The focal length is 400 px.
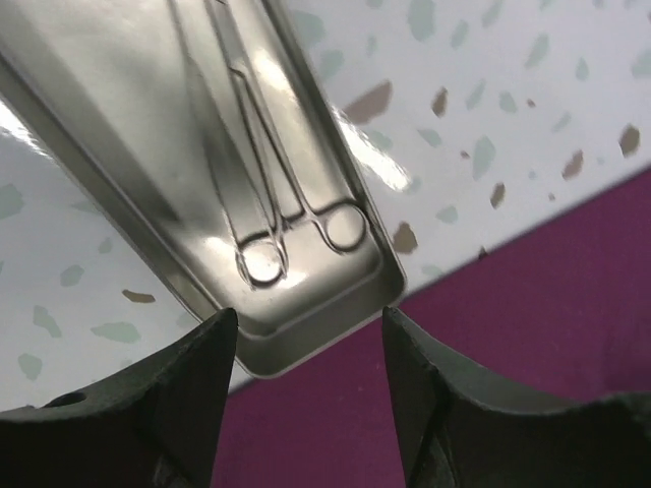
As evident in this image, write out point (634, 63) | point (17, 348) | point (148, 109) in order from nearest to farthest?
point (148, 109)
point (17, 348)
point (634, 63)

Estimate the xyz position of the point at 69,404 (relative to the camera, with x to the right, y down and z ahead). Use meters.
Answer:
(-0.045, 0.027, 0.067)

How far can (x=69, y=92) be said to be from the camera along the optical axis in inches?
5.53

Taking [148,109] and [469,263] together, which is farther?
[469,263]

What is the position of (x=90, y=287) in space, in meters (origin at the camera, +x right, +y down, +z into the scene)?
(-0.107, 0.018, 0.173)

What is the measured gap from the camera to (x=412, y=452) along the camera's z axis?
0.329 feet

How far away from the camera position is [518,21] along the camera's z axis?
17.7 centimetres

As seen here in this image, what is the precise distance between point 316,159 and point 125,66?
81 mm

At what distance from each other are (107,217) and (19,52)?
0.204ft

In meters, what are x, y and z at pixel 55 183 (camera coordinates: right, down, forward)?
(-0.107, -0.025, 0.152)

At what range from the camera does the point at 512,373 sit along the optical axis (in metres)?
0.289

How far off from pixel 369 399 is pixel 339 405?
21 mm

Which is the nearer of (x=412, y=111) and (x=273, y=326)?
(x=412, y=111)

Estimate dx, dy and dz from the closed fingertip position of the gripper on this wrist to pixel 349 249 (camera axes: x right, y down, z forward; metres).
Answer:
(0.017, -0.023, 0.055)

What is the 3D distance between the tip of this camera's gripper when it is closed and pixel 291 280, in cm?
5.6

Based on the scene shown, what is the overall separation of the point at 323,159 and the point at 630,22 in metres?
0.167

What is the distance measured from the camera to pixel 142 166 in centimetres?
15.8

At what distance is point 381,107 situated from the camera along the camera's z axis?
0.177 metres

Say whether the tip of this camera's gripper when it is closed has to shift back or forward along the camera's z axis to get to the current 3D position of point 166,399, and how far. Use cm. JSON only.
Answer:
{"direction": "back", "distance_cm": 6.8}

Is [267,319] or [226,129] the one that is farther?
[267,319]

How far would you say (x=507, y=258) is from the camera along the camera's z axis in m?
0.237

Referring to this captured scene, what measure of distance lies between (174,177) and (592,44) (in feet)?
0.683

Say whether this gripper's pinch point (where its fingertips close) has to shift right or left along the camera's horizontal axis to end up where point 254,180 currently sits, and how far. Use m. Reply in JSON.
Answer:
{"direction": "left", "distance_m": 0.026}

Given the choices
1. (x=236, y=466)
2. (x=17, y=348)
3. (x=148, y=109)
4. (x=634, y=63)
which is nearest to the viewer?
(x=148, y=109)

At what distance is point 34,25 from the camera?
0.427ft

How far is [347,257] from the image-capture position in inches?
8.09

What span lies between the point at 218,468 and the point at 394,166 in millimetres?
208
